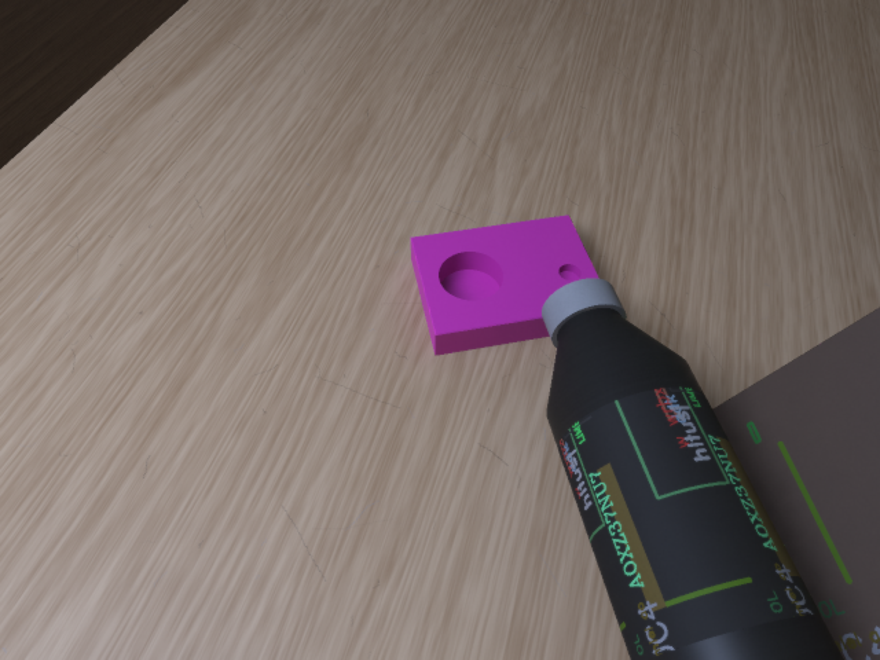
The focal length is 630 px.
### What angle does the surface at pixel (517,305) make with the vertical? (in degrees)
90 degrees

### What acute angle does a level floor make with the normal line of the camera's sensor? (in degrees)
53 degrees

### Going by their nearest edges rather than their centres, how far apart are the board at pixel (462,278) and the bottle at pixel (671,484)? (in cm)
0.4 cm

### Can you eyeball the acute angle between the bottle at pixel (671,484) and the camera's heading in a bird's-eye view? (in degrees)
12 degrees

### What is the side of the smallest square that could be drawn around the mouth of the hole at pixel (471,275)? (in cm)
2.8 cm

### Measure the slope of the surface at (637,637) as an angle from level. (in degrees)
78 degrees

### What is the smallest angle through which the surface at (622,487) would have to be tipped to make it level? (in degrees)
45 degrees

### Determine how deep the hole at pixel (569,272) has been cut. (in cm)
0.5 cm

